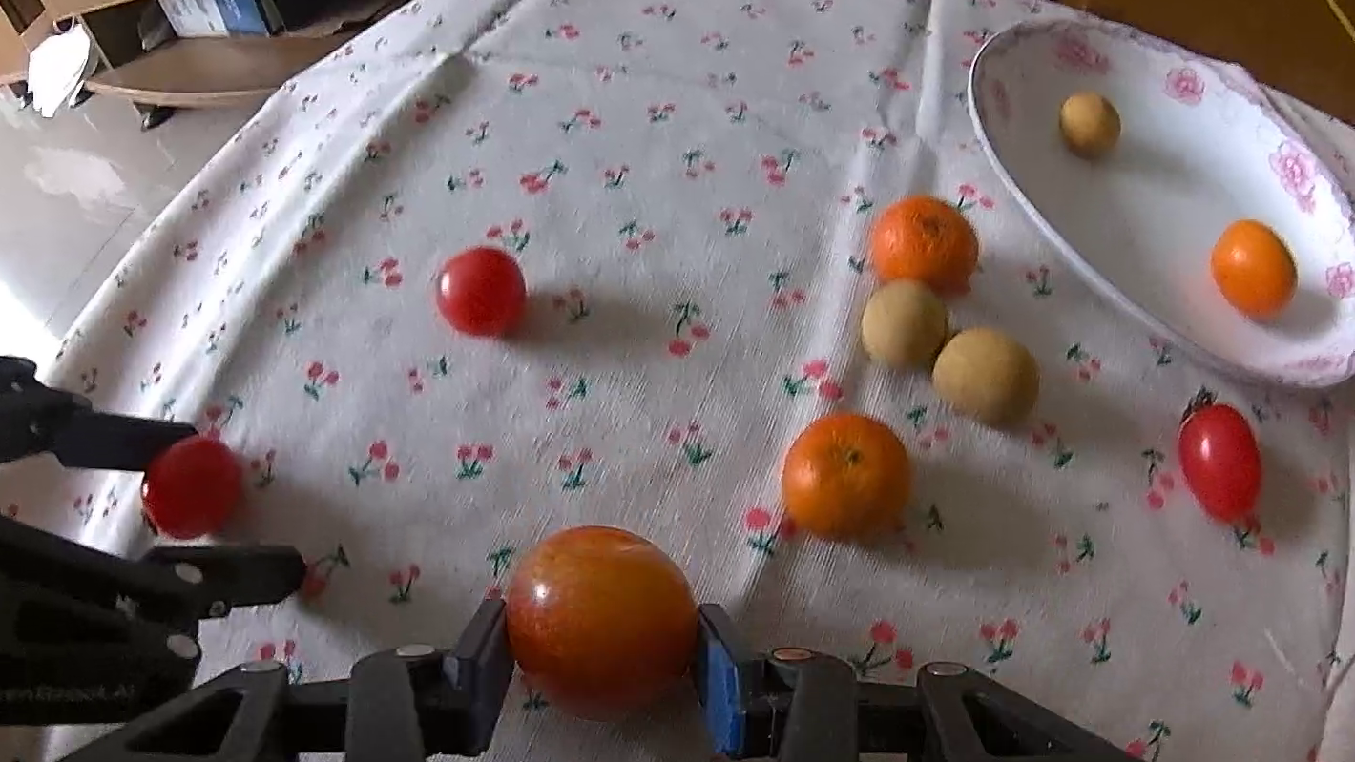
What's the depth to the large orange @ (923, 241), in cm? 17.8
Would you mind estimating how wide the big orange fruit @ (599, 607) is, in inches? 1.3
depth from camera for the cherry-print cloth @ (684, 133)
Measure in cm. 24.5
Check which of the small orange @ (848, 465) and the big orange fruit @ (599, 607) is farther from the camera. small orange
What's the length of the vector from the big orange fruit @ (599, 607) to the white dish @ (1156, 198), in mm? 248
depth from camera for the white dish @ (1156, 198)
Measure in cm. 18.9
